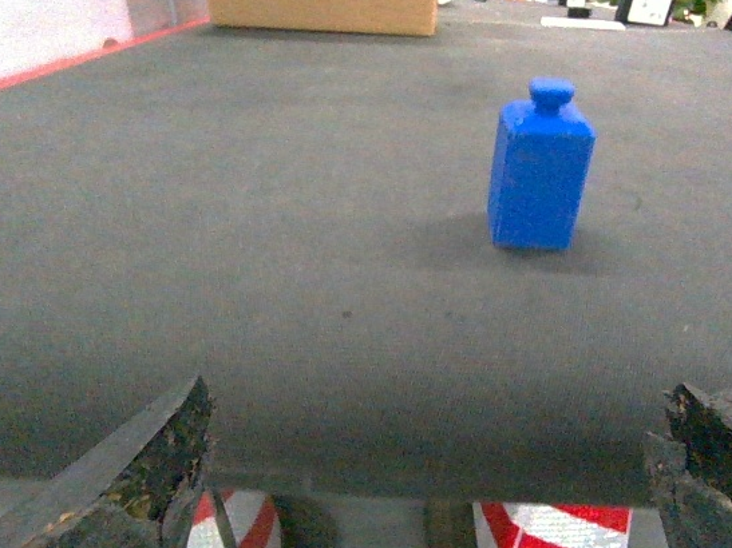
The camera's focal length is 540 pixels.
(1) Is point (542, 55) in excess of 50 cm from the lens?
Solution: Yep
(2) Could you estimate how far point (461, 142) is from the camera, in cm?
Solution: 50.0
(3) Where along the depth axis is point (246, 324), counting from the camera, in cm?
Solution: 26.1
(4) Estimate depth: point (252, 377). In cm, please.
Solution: 23.6
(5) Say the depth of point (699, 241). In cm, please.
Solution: 32.8
